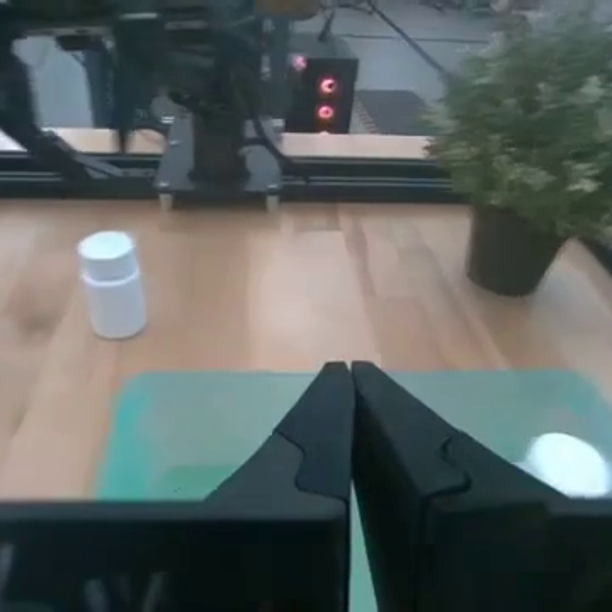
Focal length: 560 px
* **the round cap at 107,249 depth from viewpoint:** 37.0 centimetres
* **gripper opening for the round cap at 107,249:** 3.5 centimetres
